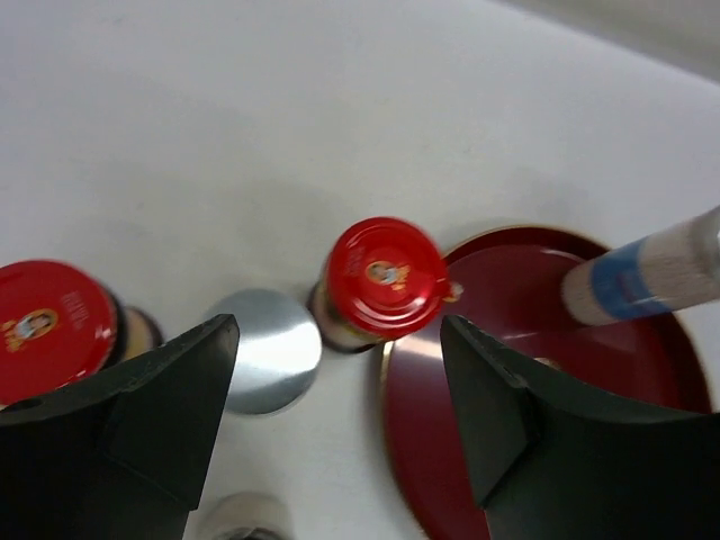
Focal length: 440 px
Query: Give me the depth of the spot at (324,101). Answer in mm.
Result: About 407 millimetres.
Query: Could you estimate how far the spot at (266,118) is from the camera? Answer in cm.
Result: Its depth is about 39.1 centimetres.
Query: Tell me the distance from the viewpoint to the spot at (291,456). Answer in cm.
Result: I'd estimate 32.5 centimetres.
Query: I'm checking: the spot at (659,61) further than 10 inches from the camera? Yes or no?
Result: Yes.
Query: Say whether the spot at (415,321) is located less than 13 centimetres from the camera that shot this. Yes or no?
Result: No.
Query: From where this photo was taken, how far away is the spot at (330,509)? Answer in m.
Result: It's roughly 0.321 metres from the lens.
